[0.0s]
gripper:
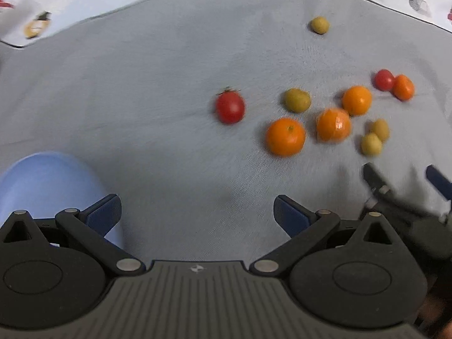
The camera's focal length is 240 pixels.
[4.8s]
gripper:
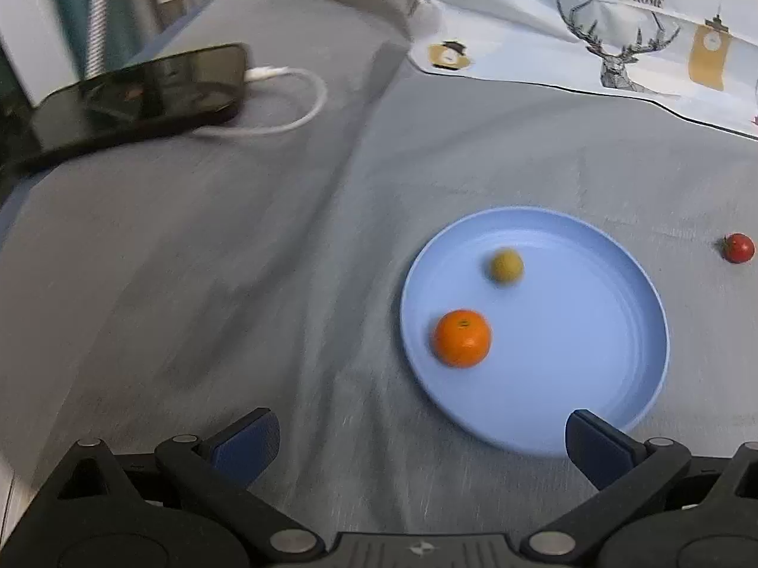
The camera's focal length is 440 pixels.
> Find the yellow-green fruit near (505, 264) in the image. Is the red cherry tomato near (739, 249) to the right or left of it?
right
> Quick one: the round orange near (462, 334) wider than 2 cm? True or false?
true
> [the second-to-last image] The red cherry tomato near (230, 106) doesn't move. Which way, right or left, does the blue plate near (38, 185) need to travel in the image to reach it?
right
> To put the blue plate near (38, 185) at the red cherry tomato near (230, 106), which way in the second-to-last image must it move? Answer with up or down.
up
